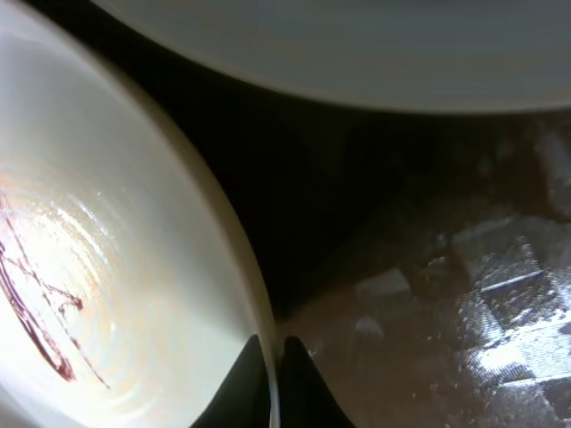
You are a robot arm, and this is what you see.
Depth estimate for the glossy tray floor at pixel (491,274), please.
8.1 centimeters

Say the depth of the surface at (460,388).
9.6 centimeters

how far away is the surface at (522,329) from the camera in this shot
8.3 centimeters

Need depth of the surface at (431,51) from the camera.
6.5 centimeters

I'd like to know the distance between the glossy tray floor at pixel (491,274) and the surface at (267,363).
5.2 centimeters

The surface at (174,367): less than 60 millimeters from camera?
no

